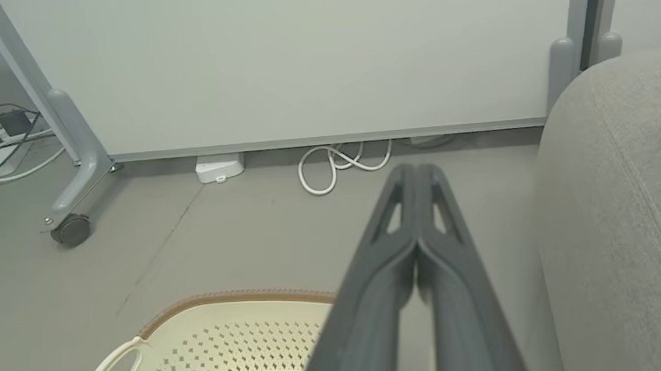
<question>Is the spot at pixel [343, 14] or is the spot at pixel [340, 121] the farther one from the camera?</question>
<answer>The spot at pixel [340, 121]</answer>
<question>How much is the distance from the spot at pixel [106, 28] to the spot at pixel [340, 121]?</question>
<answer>Around 0.429 meters</answer>
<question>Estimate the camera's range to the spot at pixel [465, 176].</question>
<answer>Around 0.807 meters</answer>
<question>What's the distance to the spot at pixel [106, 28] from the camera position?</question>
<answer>Around 0.804 meters</answer>
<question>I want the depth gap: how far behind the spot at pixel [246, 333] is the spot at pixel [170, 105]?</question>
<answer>Around 0.327 meters</answer>
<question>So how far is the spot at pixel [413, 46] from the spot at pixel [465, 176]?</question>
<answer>Around 0.267 meters</answer>
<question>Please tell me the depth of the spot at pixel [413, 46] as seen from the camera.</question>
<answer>Around 0.717 meters</answer>
